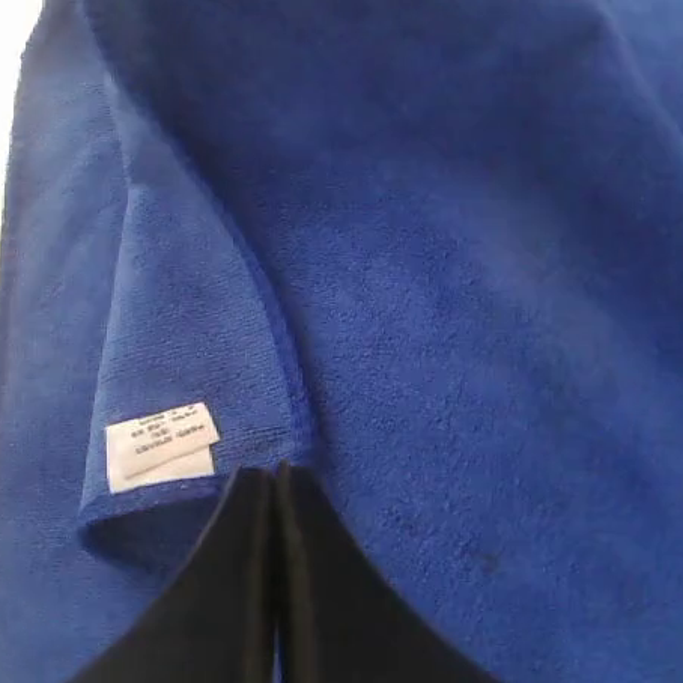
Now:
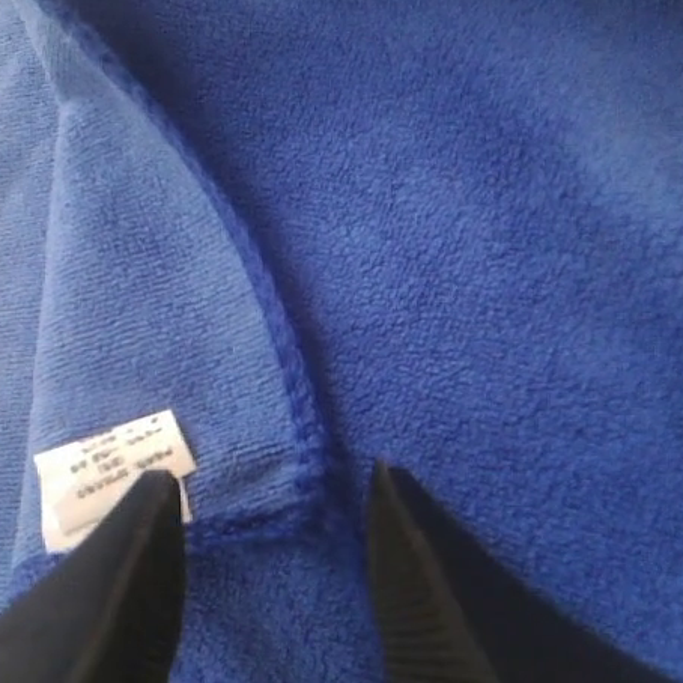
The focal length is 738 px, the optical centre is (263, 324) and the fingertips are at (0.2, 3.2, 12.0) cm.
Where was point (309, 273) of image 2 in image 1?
[304, 318]
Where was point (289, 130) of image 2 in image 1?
[296, 222]
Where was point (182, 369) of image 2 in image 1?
[212, 377]
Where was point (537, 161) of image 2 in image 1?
[457, 260]
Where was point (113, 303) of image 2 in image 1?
[166, 327]
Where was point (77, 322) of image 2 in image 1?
[138, 339]
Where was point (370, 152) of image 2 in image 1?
[351, 244]
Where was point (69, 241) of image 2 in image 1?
[136, 282]
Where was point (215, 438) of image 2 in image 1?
[235, 422]
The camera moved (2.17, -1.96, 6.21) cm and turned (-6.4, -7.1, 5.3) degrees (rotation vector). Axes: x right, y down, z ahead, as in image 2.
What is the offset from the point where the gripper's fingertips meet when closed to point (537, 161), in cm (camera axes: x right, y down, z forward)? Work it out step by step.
In image 1: (457, 260)
Lens distortion: too large to triangulate
Estimated depth ≈ 12.1 cm
Right of the camera = (x - centre x) · depth / focal length = (537 - 263) · 12.1 / 738 = 4.5 cm
Down from the camera = (y - centre y) · depth / focal length = (161 - 324) · 12.1 / 738 = -2.7 cm
Offset = (right, down, depth) - fingertips = (4.5, -2.7, 12.1) - (0.2, 3.2, 12.0) = (4.3, -5.9, 0.1) cm
Between the fingers? no
